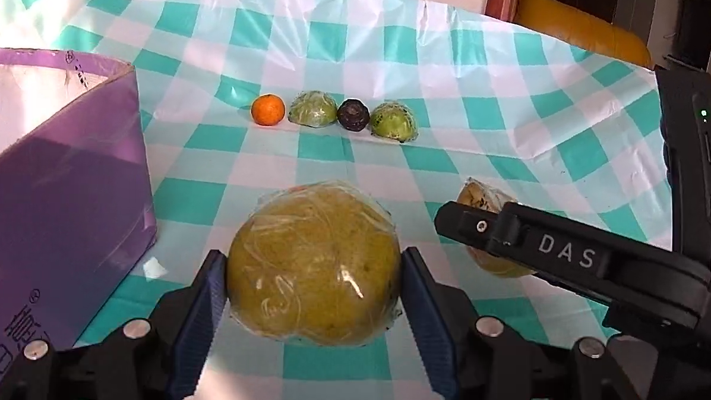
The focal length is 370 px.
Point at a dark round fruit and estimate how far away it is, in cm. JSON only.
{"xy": [351, 115], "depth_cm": 42.4}
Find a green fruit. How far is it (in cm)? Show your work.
Position in the image: (394, 122)
Edges: (370, 114), (416, 127)
Size in pixels = sqrt((416 - 370)^2 + (127 - 114)^2) = 48 px
Actual size ≈ 5.6 cm
Depth = focal length * actual size / size in pixels = 370 * 5.6 / 48 = 43.2 cm
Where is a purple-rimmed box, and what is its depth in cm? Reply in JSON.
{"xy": [27, 168], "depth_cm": 10.5}
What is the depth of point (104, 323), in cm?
16.7
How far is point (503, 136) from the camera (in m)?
0.454
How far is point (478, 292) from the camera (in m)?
0.223
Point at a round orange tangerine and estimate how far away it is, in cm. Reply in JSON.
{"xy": [268, 109], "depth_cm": 40.2}
